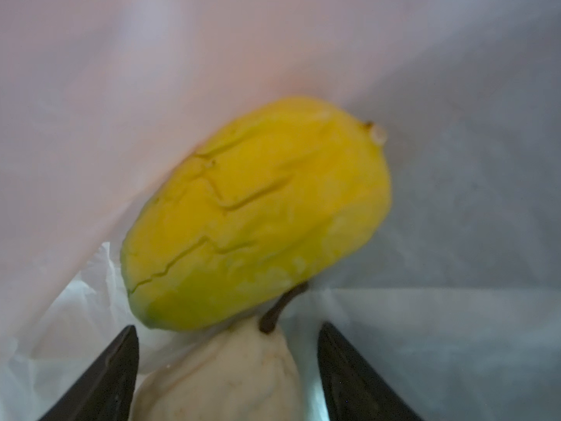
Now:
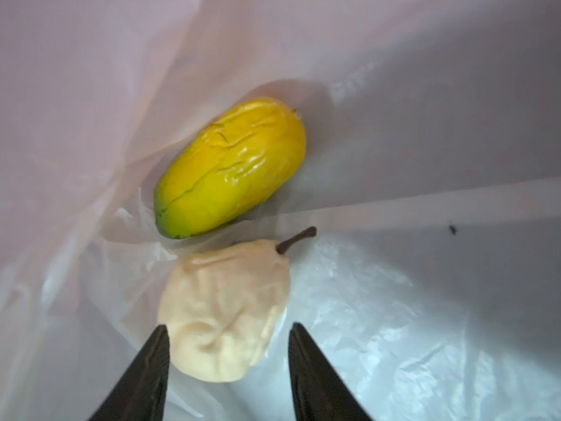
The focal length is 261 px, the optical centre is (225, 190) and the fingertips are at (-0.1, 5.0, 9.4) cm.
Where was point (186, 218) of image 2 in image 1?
[166, 313]
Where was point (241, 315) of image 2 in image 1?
out of view
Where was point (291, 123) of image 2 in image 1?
[358, 154]
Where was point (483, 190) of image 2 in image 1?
out of view
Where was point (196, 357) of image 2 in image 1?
out of view
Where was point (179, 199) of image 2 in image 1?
[148, 284]
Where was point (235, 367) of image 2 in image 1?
out of view
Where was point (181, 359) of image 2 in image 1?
out of view
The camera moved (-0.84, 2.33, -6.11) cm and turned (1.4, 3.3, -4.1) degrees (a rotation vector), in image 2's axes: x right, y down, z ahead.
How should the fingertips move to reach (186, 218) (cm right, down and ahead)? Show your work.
In image 1: (166, 313)
Lens distortion: small
Without the rotation = (166, 313) rotated by (-1.4, -3.3, 4.1) degrees = (140, 318)
Disparity in y = 318 - 218 = 100 px
Pixels from centre = 318 - 190 = 128 px
Depth = (focal length * move down - pixels from centre * move ahead) / disparity = (261 * 2.33 - 128 * (-6.11)) / 100 = (608.13 - (-782.08)) / 100 = 1390.21 / 100 = 13.9 cm
Right of the camera = (x - centre x) * depth / focal length = (186 - 225) * 13.9 / 261 = -2.1 cm
Down from the camera = (y - centre y) * depth / focal length = (218 - 190) * 13.9 / 261 = 1.5 cm
Offset = (right, down, depth) - fingertips = (-2.1, 1.5, 13.9) - (-0.1, 5.0, 9.4) = (-2.0, -3.5, 4.5) cm
Would the fingertips close on that exact spot? no
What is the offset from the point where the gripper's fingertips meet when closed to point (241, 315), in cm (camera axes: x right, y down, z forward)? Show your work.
In image 1: out of view, so can't triangulate
Depth ≈ 12.4 cm
Right of the camera ≈ 0.8 cm
Down from the camera ≈ 5.6 cm
Offset = (right, down, depth) - fingertips = (0.8, 5.6, 12.4) - (-0.1, 5.0, 9.4) = (0.9, 0.6, 3.0) cm
Would the fingertips close on that exact spot? no
